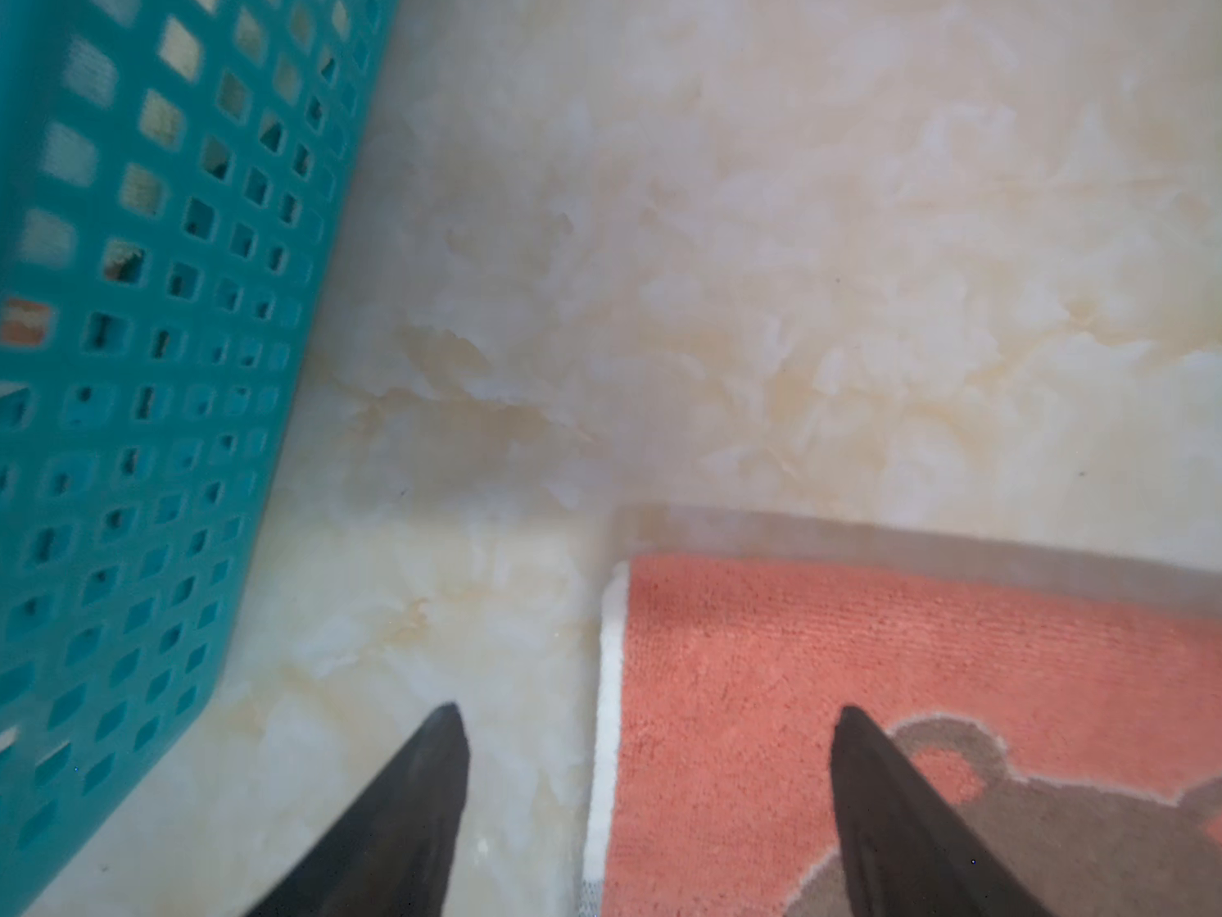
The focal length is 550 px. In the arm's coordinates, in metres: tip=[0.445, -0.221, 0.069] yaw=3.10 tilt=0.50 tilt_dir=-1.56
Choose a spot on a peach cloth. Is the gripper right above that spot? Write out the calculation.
Peach cloth: pixel (1125, 696)
Where the gripper would land: (647, 627)
Gap right in the picture ≈ 0.128 m
Gap up in the picture ≈ -0.017 m
Picture right, in the arm's axes = (cos(yaw), sin(yaw)) = (cos(3.10), sin(3.10)) = (-0.999, 0.042)
Picture up, in the arm's axes = (-sin(yaw), cos(yaw)) = (-0.042, -0.999)
Move = gap right × picture right + gap up × picture up = 0.128 × (-0.999, 0.042) + (-0.017) × (-0.042, -0.999) = (-0.127, 0.022) m
Goal = tip + move = (0.445, -0.221) + (-0.127, 0.022) = (0.318, -0.199) m
Length of the move = √((-0.127)² + 0.022²) = 0.129 m
Lined up (within 0.02 m)? 0.129 ≥ 0.02, so no
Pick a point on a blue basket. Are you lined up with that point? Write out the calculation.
Blue basket: pixel (132, 88)
Where the gripper would land: (647, 627)
Gap right in the picture ≈ -0.070 m
Gap up in the picture ≈ 0.094 m
Picture right, in the arm's axes = (cos(yaw), sin(yaw)) = (cos(3.10), sin(3.10)) = (-0.999, 0.042)
Picture up, in the arm's axes = (-sin(yaw), cos(yaw)) = (-0.042, -0.999)
Move = gap right × picture right + gap up × picture up = -0.070 × (-0.999, 0.042) + 0.094 × (-0.042, -0.999) = (0.066, -0.097) m
Goal = tip + move = (0.445, -0.221) + (0.066, -0.097) = (0.511, -0.318) m
Length of the move = √(0.066² + (-0.097)²) = 0.117 m
Lined up (within 0.02 m)? 0.117 ≥ 0.02, so no
